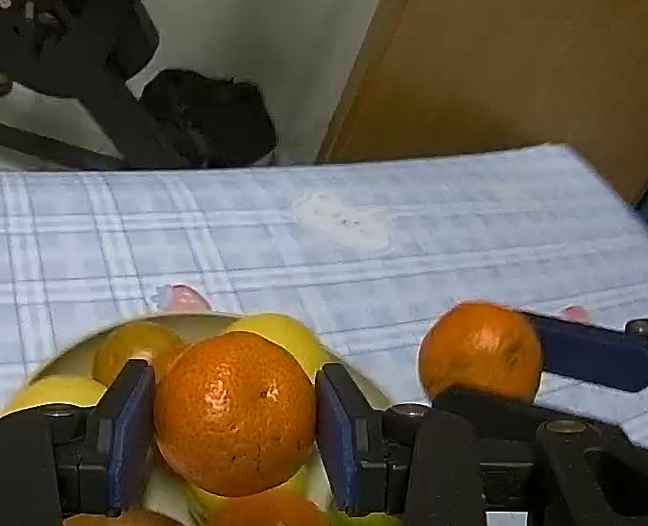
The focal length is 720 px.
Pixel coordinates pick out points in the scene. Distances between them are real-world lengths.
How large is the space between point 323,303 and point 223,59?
959 millimetres

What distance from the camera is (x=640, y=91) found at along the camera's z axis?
0.593 meters

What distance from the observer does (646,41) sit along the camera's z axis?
0.558 metres

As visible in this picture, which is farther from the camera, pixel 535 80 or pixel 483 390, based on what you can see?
pixel 535 80

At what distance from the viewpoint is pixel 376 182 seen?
490 mm

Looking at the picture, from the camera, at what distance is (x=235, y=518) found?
212mm

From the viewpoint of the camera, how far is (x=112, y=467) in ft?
0.325

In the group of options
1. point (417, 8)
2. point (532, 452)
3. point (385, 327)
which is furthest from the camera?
point (417, 8)

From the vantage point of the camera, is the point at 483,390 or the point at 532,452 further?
the point at 483,390

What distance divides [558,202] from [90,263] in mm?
364

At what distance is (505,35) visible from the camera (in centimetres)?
56.3

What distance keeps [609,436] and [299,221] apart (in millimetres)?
343

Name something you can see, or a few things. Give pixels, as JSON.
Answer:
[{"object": "fruit-filled cream plate", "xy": [53, 376]}]

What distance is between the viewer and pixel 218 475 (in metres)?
0.136

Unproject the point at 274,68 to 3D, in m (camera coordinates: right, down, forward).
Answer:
(-0.087, -0.351, 1.265)

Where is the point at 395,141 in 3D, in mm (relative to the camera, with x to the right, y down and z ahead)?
(65, -109, 642)

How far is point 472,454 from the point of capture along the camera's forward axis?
3.76 inches

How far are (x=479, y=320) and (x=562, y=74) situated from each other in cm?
45.8
